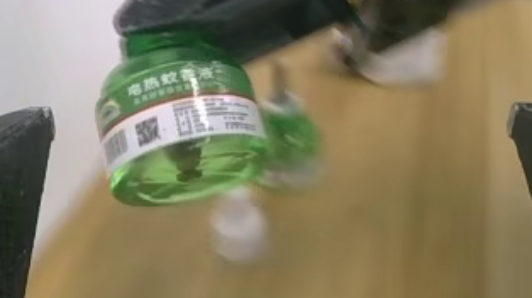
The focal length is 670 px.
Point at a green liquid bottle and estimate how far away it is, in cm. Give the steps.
Location: (180, 117)
Endpoints: (162, 33), (195, 199)
Size in the image = √((195 − 162)² + (199 − 33)²) = 169 px
Real size ≈ 4.4 cm
Distance = focal length × real size ÷ size in the image = 670 × 4.4 ÷ 169 = 17.4 cm
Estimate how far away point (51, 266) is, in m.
0.37
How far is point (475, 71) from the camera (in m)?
0.49
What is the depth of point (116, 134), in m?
0.16
